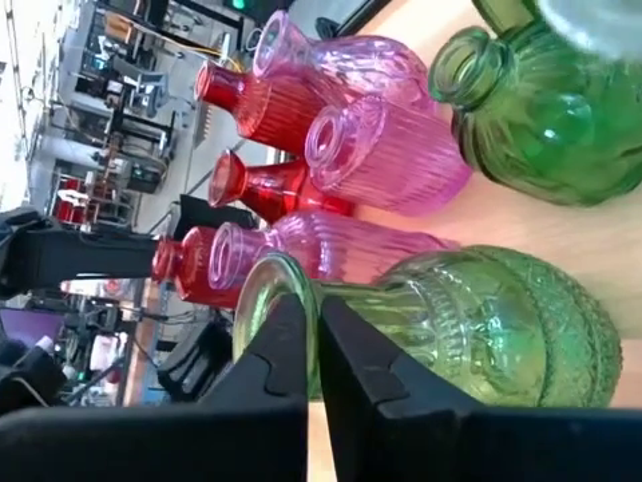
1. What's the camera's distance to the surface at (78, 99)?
It's roughly 410.6 cm from the lens.
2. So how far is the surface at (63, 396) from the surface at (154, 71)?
482.0 cm
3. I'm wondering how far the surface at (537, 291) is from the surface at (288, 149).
roughly 22.3 cm
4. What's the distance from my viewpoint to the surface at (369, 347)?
Approximately 7.8 cm.
